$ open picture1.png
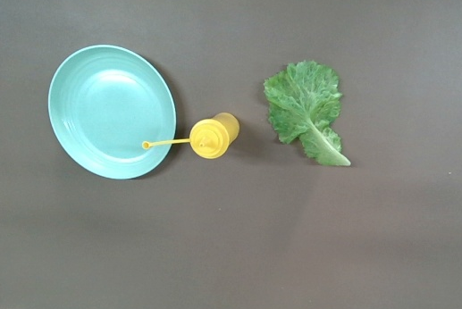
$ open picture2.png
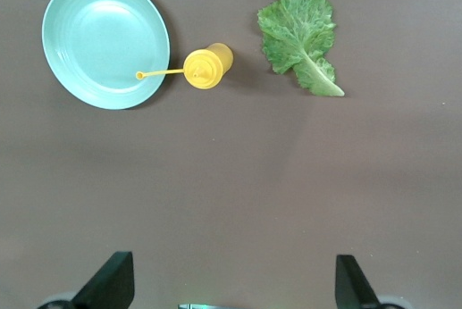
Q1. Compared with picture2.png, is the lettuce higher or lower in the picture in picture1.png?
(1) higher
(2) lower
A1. 2

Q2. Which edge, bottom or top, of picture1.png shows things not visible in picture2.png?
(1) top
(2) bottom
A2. 1

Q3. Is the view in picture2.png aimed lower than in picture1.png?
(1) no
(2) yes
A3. 2

